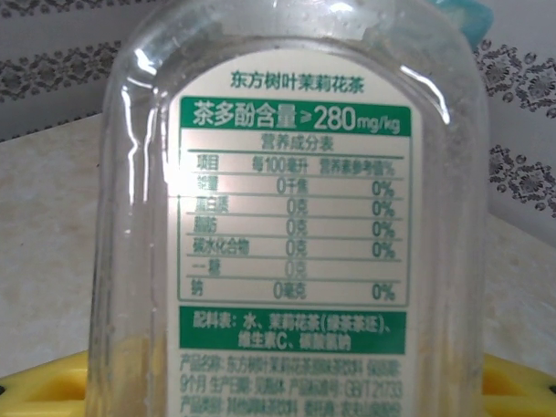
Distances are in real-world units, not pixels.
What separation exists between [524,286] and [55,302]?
1.941 feet

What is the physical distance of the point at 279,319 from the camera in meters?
0.051

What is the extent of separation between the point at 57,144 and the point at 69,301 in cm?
34.3

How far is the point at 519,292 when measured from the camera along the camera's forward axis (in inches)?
18.73

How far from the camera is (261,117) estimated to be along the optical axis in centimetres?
5.4

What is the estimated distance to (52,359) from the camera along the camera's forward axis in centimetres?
34.9

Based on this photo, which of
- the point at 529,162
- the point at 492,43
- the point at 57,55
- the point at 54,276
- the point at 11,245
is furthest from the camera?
the point at 57,55

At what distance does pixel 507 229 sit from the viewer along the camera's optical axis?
1.871 ft

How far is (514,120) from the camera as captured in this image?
53.0 cm

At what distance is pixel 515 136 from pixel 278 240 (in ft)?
2.009

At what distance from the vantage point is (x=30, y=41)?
62.3 centimetres

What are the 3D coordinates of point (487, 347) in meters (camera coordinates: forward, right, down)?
(0.411, 0.241, 0.160)

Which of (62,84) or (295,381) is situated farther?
(62,84)

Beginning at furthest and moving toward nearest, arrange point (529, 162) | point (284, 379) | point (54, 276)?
point (529, 162)
point (54, 276)
point (284, 379)

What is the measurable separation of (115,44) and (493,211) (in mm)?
791

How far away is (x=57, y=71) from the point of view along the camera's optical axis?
679 millimetres

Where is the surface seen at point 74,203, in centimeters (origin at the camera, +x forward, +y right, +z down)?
(51.4, -29.5, -0.7)

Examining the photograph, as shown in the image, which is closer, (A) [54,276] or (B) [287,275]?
(B) [287,275]

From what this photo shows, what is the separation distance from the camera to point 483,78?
0.533m

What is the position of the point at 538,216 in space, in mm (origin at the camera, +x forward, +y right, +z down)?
(563, 410, 13)

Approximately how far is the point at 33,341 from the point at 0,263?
0.128m

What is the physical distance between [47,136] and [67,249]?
11.55 inches

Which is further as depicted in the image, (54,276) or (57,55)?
(57,55)
